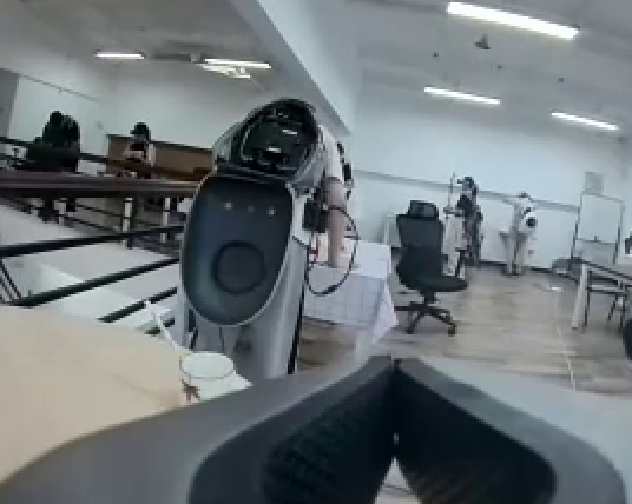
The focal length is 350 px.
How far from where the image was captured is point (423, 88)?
515.3 cm

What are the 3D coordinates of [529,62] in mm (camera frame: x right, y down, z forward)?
(3133, -2822, 4192)

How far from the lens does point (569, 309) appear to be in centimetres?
394.1

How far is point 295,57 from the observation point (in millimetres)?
2922

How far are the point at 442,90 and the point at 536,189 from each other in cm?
227.7

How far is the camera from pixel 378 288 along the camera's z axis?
1.55 metres

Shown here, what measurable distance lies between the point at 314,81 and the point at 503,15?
2.06 m

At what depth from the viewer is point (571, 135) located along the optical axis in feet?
15.46

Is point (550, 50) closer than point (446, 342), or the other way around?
point (446, 342)

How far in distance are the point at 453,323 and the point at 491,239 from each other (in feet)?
9.27

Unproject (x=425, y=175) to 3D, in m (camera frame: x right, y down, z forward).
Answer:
(1.717, -1.201, 5.340)

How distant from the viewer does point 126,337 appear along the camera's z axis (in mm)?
737

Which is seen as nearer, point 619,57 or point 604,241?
point 619,57

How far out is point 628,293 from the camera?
3258 millimetres

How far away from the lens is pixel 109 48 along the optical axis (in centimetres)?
589.7

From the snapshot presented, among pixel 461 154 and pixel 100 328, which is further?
pixel 461 154

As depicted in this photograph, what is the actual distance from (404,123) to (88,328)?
17.743 ft
